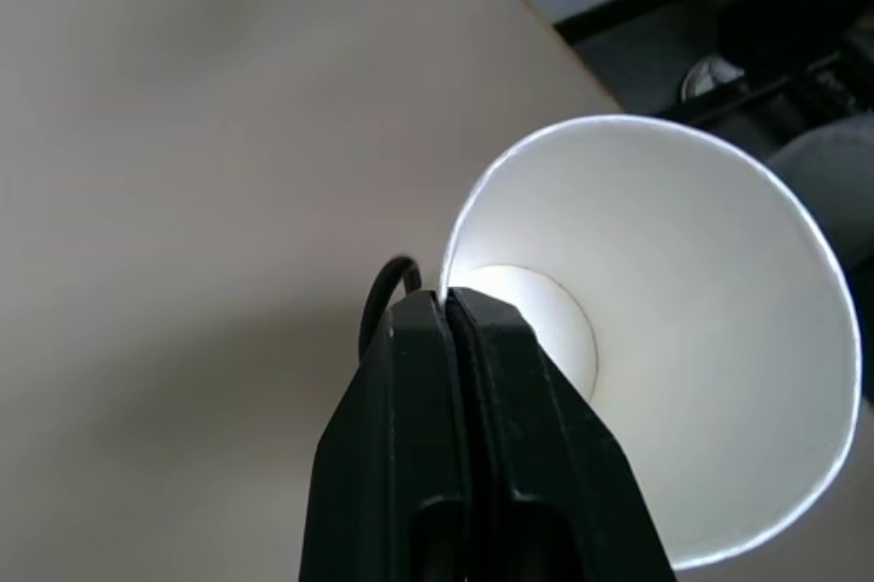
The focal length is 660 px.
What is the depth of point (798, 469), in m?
0.10
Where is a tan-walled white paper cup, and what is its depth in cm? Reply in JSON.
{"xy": [676, 280], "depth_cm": 13.2}
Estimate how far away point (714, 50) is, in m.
1.03
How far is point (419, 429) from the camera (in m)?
0.06
